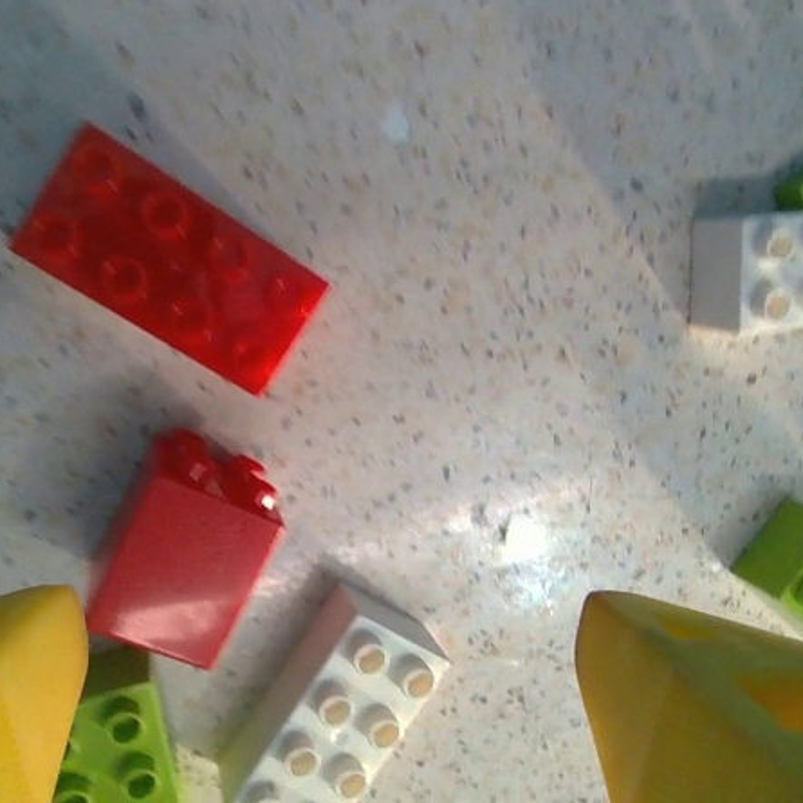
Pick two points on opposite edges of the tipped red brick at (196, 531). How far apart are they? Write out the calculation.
Real span ≈ 4.7 cm
Edges: (142, 646), (233, 455)
Span in pixels = √((233 - 142)² + (646 - 455)²) = 212 px
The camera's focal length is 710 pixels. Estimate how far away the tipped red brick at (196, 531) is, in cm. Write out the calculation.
Depth = focal length · real span / span in pixels = 710 · 4.7 / 212 = 15.7 cm
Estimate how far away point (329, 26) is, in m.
0.170
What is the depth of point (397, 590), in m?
0.201
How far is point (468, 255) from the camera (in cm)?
18.8
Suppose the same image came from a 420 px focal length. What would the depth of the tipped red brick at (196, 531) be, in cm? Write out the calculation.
Depth = focal length · real span / span in pixels = 420 · 4.7 / 212 = 9.3 cm
